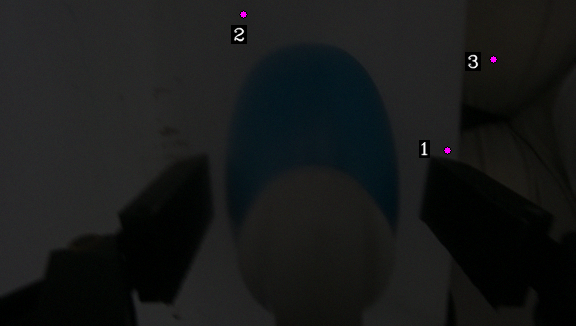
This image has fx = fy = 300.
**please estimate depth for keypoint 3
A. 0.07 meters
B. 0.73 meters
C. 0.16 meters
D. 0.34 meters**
D. 0.34 meters

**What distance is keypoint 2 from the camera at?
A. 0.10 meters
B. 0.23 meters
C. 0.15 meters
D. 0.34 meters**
B. 0.23 meters

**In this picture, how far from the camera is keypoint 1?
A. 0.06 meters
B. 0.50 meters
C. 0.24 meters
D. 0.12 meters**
C. 0.24 meters

